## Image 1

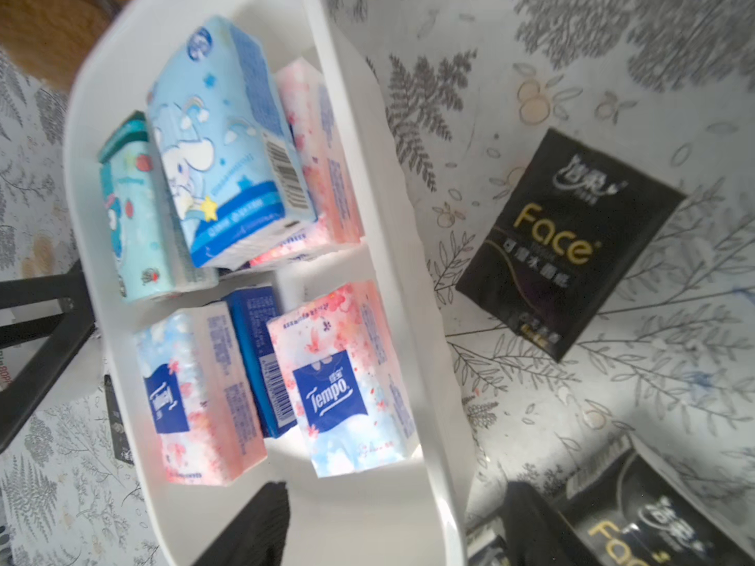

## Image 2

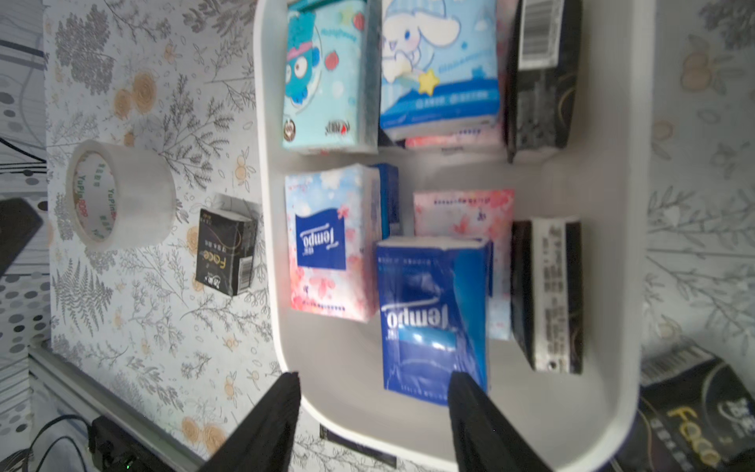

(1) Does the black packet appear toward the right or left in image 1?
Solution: right
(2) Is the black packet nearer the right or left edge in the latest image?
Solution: left
